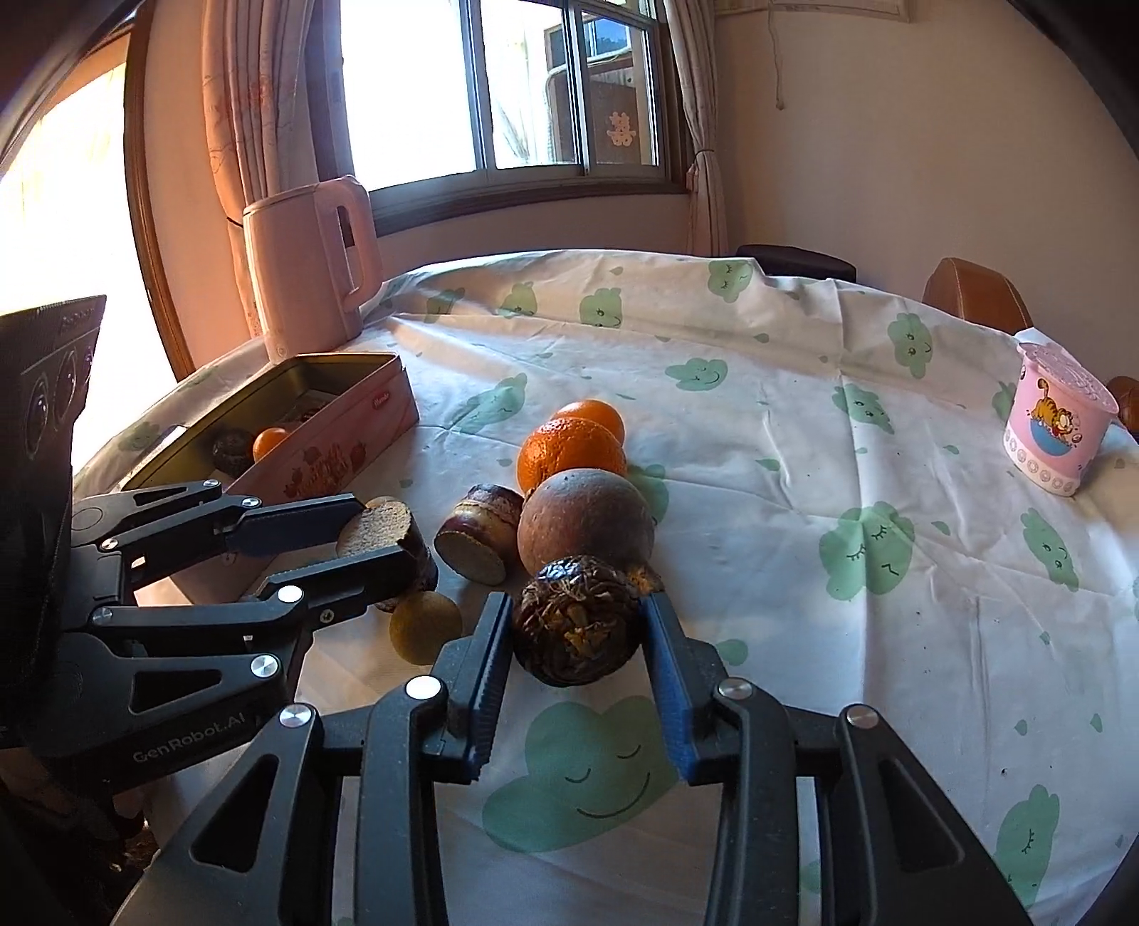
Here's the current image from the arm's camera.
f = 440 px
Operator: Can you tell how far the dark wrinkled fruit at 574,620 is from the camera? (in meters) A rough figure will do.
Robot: 0.10 meters
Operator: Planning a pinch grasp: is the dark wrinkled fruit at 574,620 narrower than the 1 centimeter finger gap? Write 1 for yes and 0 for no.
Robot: 0
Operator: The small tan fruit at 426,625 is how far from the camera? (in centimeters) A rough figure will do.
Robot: 14 centimeters
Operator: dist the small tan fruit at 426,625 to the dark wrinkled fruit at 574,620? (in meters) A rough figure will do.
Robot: 0.07 meters
